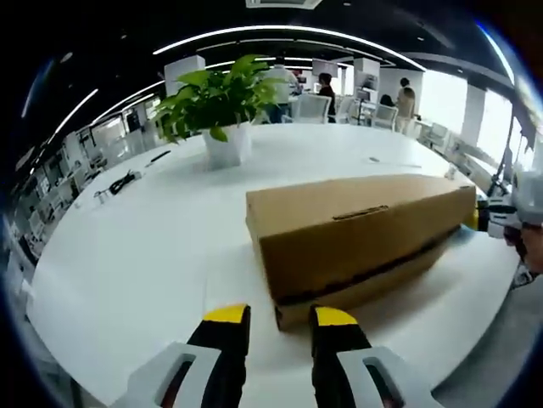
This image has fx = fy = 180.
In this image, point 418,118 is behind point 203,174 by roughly 264.7cm.
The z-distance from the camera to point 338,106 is 214.1cm.
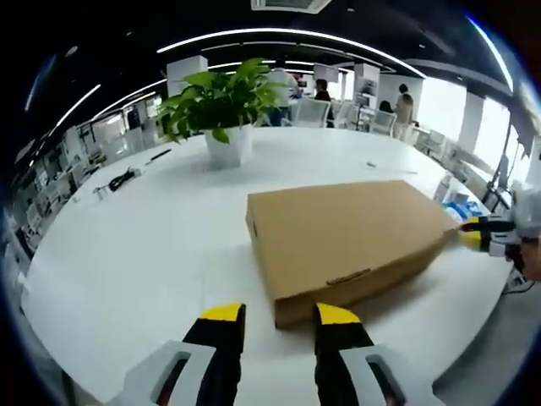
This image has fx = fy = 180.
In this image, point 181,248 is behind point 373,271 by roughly 13.4cm.
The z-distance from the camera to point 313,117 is 202.8cm.
